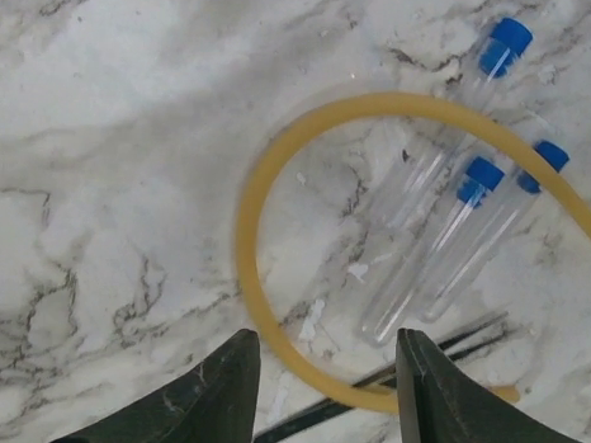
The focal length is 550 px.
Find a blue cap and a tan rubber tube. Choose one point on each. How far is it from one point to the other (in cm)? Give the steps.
Blue cap: pixel (511, 36), depth ≈ 18.1 cm
Tan rubber tube: pixel (387, 103), depth ≈ 18.6 cm
Gap across the image ≈ 4.6 cm
Depth gap = 18.6 - 18.1 = 0.5 cm
Total distance = √(gap across the image² + depth gap²) = √(4.6² + 0.5²) = 4.6 cm
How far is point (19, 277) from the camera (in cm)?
17.5
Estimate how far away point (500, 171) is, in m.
0.203
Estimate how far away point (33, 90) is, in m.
0.155
